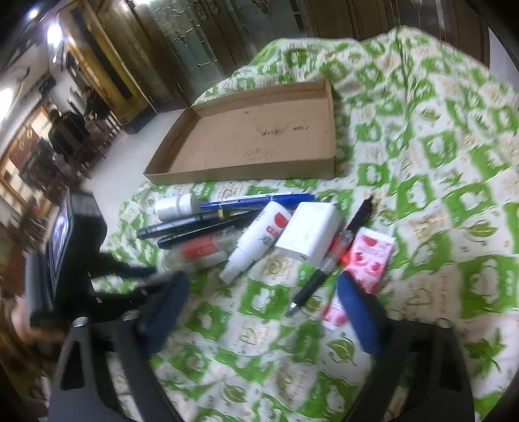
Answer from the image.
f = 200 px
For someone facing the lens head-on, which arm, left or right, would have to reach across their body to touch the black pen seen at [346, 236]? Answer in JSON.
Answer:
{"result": "right"}
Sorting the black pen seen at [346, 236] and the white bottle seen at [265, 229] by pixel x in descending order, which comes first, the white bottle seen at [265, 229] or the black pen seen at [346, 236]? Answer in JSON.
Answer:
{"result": "the black pen"}
